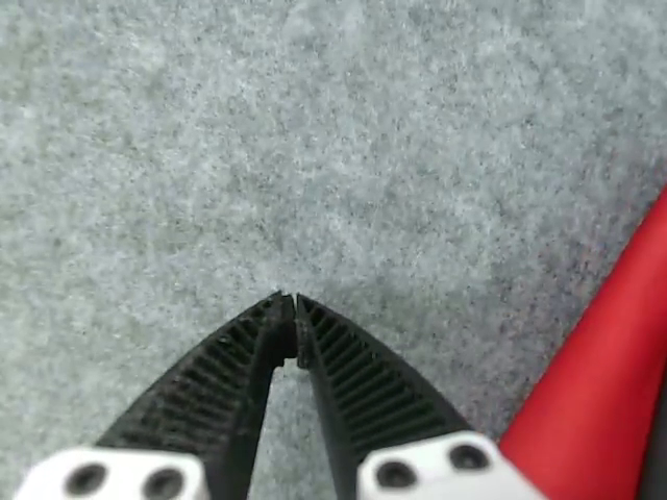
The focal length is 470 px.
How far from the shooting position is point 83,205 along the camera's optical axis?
0.141 metres

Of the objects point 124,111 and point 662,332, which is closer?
point 662,332

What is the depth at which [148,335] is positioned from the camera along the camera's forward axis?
13.8cm

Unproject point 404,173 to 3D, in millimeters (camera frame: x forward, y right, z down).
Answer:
(140, 23, -21)

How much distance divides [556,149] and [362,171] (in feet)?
0.187

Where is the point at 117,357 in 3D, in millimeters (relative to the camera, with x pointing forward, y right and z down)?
(137, -61, 33)

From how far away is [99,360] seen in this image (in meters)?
0.138

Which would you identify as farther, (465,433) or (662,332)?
(662,332)

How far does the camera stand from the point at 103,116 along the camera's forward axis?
14.3 cm

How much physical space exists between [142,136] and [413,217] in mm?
84

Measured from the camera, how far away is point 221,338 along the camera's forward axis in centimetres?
10.9

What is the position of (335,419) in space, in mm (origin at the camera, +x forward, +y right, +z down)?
(90, 1, 34)

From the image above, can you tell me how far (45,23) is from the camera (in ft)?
0.479

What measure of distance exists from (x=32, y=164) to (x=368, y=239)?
10.3 cm

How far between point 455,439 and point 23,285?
0.127 m

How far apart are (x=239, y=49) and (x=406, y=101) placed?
0.174 ft

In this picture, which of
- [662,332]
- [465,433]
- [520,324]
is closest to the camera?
[465,433]

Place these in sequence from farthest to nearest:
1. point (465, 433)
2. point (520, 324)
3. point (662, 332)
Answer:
1. point (520, 324)
2. point (662, 332)
3. point (465, 433)

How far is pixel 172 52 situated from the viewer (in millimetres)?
144

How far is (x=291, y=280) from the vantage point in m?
0.138

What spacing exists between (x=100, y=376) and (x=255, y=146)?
0.264 feet

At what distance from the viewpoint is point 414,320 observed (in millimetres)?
136
